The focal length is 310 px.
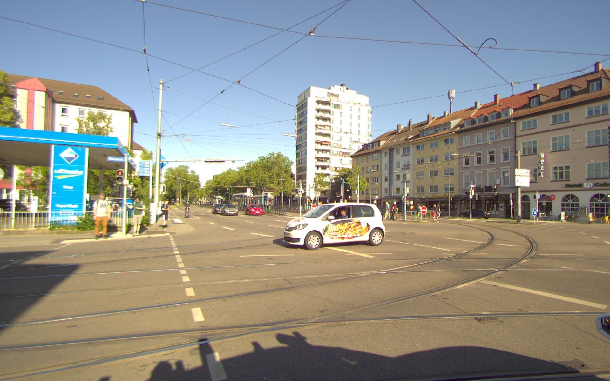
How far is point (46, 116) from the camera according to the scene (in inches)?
1903

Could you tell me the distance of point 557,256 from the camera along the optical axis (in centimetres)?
863

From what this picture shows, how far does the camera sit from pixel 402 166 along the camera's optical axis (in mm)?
67698

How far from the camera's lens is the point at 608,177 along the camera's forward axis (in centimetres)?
3646

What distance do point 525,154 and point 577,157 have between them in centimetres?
630

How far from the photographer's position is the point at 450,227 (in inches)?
709

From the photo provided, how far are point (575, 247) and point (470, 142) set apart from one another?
47.2 m

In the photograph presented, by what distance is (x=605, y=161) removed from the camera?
1424 inches

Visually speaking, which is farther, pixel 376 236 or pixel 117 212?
pixel 117 212

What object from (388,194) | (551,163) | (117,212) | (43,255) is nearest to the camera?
(43,255)

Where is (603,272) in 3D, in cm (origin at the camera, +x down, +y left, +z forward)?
(163, -627, 663)

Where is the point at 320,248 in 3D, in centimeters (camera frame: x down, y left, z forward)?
(165, -39, 970)

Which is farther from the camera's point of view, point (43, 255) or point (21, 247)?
point (21, 247)

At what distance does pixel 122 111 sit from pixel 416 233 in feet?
191

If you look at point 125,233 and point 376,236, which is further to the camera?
point 125,233

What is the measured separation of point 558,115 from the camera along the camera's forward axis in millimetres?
41634

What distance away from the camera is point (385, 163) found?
246 feet

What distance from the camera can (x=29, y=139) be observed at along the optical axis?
697 inches

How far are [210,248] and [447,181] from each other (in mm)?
55391

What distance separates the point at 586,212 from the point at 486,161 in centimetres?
1577

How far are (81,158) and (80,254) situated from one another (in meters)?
9.09

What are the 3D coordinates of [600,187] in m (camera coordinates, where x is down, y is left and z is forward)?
(-0.59, -34.82, 37.09)

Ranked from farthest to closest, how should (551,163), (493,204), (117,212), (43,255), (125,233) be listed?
(493,204)
(551,163)
(117,212)
(125,233)
(43,255)
